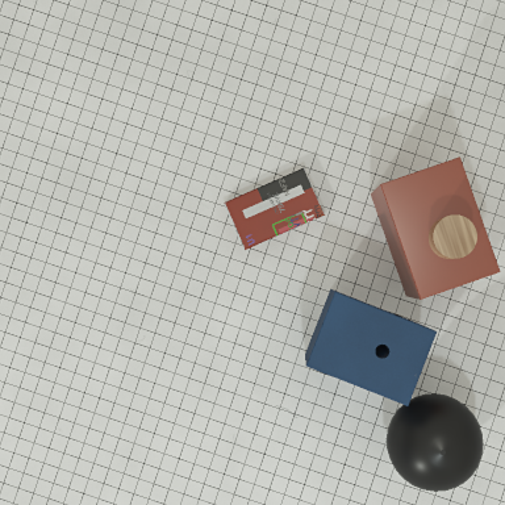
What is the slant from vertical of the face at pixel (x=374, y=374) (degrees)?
~90°.
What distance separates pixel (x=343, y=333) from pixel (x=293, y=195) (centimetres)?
~10.3 centimeters.
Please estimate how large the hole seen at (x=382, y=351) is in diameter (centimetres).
~0.8 centimeters.
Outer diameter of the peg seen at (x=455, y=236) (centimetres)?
~2.4 centimeters.
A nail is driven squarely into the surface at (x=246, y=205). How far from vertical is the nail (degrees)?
~0°.
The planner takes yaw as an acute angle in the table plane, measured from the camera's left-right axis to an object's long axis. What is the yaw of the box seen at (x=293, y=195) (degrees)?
~24°.
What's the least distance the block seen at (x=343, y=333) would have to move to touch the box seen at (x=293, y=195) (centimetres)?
~4.4 centimeters.
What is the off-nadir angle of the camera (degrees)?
~3°.
